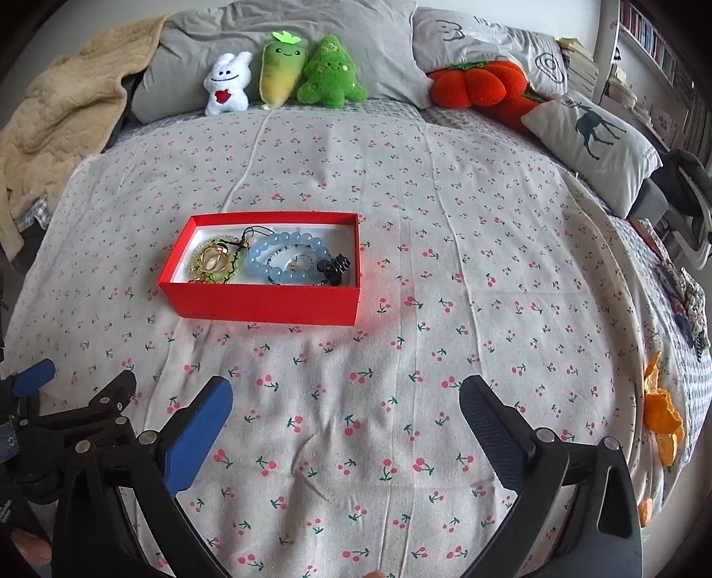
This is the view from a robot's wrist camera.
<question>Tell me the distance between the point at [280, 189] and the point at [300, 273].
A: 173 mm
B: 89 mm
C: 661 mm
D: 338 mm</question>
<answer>A</answer>
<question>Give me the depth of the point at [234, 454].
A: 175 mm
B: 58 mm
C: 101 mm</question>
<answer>A</answer>
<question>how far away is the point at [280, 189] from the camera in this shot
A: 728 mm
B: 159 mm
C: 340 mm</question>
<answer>C</answer>
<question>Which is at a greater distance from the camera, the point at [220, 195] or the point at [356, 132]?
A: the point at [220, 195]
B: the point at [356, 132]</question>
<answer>B</answer>
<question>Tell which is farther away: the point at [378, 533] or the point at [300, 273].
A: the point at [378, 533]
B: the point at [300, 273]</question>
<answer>B</answer>
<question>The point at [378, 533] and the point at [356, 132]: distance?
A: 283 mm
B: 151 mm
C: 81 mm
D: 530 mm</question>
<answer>D</answer>
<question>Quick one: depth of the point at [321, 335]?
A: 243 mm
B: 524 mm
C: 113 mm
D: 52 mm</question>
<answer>A</answer>
